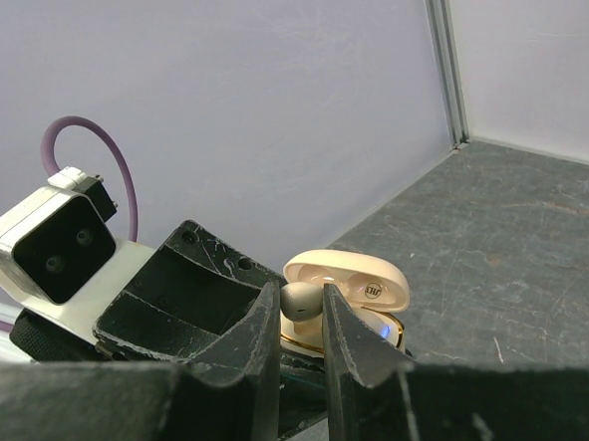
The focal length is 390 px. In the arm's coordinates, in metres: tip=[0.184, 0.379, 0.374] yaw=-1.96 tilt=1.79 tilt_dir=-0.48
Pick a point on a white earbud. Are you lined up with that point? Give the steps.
White earbud: at (301, 298)
Going straight down, the gripper lands at: (304, 294)
Error right in the picture ≈ 0.001 m
Error up in the picture ≈ -0.007 m
Picture right, in the arm's axes = (cos(yaw), sin(yaw)) = (cos(-1.96), sin(-1.96)) = (-0.379, -0.925)
Picture up, in the arm's axes = (-sin(yaw), cos(yaw)) = (0.925, -0.379)
Move = error right * picture right + error up * picture up = 0.001 * (-0.379, -0.925) + (-0.007) * (0.925, -0.379) = (-0.007, 0.002) m
New position = tip + move = (0.184, 0.379) + (-0.007, 0.002) = (0.177, 0.381) m
Distance to move = sqrt((-0.007)^2 + 0.002^2) = 0.007 m
Lined up (within 0.02 m)? 0.007 < 0.02, so yes
